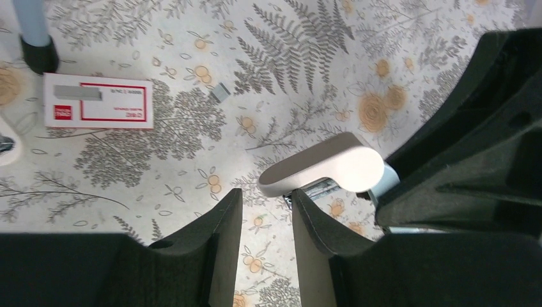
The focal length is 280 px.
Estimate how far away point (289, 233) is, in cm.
27.4
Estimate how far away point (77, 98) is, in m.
0.191
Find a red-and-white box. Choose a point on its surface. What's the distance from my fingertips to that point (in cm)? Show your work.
Where the fingertips would meet: pixel (268, 191), depth ≈ 14.9 cm
Red-and-white box: pixel (112, 105), depth ≈ 19.9 cm
Ahead = object depth - fingertip depth = 19.9 - 14.9 = 5.0 cm
Right of the fingertips ≈ -11.5 cm
Down from the fingertips ≈ -5.6 cm
Straight-line distance = sqrt(ahead^2 + right^2 + down^2) = sqrt(5.0^2 + (-11.5)^2 + (-5.6)^2) = 13.7 cm
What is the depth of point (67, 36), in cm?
20.2
